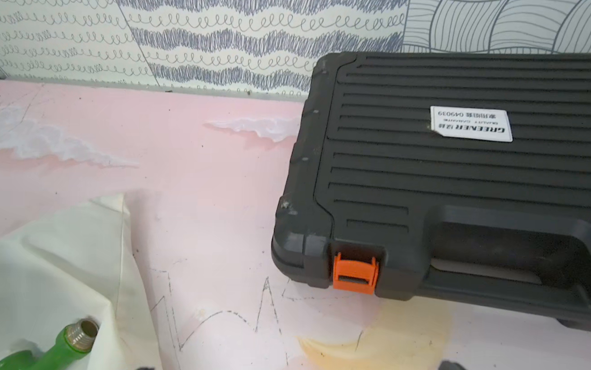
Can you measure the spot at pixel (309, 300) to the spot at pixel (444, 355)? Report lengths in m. My estimate is 0.125 m.
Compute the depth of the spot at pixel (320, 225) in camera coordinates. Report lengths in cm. It's about 24.4 cm away.
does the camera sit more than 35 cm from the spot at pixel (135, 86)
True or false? true
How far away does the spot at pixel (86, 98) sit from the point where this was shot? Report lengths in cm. Somewhere near 54.6 cm.
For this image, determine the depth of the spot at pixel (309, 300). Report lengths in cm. Roughly 28.8 cm from the viewpoint.
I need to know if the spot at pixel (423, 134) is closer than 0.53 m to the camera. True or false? true
